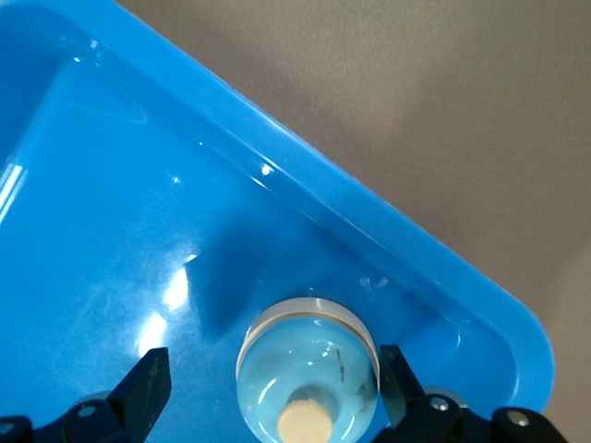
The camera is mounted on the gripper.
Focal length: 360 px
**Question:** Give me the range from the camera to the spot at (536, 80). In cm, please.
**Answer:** 14.8

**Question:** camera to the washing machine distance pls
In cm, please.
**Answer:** Can't see any washing machine.

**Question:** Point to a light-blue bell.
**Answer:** (308, 375)

